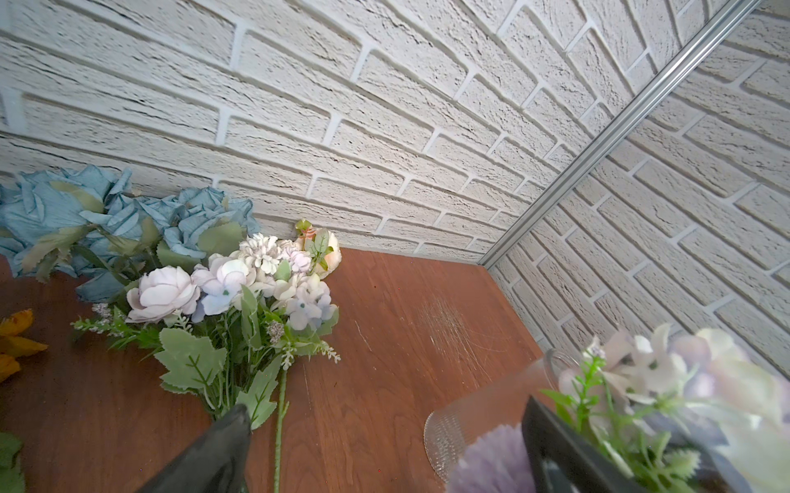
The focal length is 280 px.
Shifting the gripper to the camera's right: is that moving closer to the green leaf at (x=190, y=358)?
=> No
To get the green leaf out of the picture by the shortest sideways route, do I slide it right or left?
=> Left
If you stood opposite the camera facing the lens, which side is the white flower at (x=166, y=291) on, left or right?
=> Right
